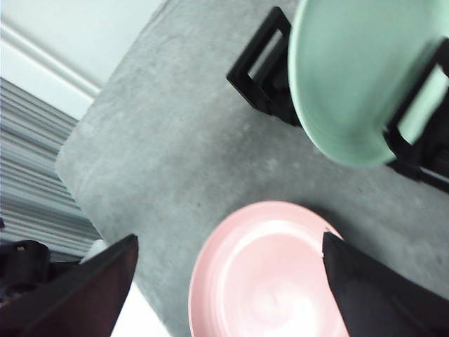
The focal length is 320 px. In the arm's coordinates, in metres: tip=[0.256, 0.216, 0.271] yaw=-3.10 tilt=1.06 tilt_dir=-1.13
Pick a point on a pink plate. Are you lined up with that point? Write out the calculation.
Pink plate: at (259, 284)
Where the gripper would land if it went straight down: (381, 317)
Gap right in the picture ≈ -0.119 m
Gap up in the picture ≈ 0.039 m
Picture right, in the arm's axes = (cos(yaw), sin(yaw)) = (cos(-3.10), sin(-3.10)) = (-0.999, -0.042)
Picture up, in the arm's axes = (-sin(yaw), cos(yaw)) = (0.042, -0.999)
Move = gap right × picture right + gap up × picture up = -0.119 × (-0.999, -0.042) + 0.039 × (0.042, -0.999) = (0.121, -0.034) m
Goal = tip + move = (0.256, 0.216) + (0.121, -0.034) = (0.377, 0.182) m
Distance to move = √(0.121² + (-0.034)²) = 0.126 m
Lined up (within 0.02 m)? 0.126 ≥ 0.02, so no
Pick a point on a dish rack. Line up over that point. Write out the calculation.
Dish rack: at (421, 161)
Where the gripper would land if it went straight down: (381, 317)
Gap right in the picture ≈ 0.074 m
Gap up in the picture ≈ 0.129 m
Picture right, in the arm's axes = (cos(yaw), sin(yaw)) = (cos(-3.10), sin(-3.10)) = (-0.999, -0.042)
Picture up, in the arm's axes = (-sin(yaw), cos(yaw)) = (0.042, -0.999)
Move = gap right × picture right + gap up × picture up = 0.074 × (-0.999, -0.042) + 0.129 × (0.042, -0.999) = (-0.069, -0.132) m
Goal = tip + move = (0.256, 0.216) + (-0.069, -0.132) = (0.187, 0.084) m
Distance to move = √((-0.069)² + (-0.132)²) = 0.149 m
Lined up to begin with (within 0.02 m)? 0.149 ≥ 0.02, so no
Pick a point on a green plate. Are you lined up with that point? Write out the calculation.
Green plate: at (359, 53)
Where the gripper would land if it went straight down: (381, 317)
Gap right in the picture ≈ 0.055 m (as if seen from straight overhead; perspective puts the point's pixel left of the landing spot)
Gap up in the picture ≈ 0.202 m
Picture right, in the arm's axes = (cos(yaw), sin(yaw)) = (cos(-3.10), sin(-3.10)) = (-0.999, -0.042)
Picture up, in the arm's axes = (-sin(yaw), cos(yaw)) = (0.042, -0.999)
Move = gap right × picture right + gap up × picture up = 0.055 × (-0.999, -0.042) + 0.202 × (0.042, -0.999) = (-0.046, -0.204) m
Goal = tip + move = (0.256, 0.216) + (-0.046, -0.204) = (0.210, 0.012) m
Distance to move = √((-0.046)² + (-0.204)²) = 0.209 m
Lined up (within 0.02 m)? 0.209 ≥ 0.02, so no
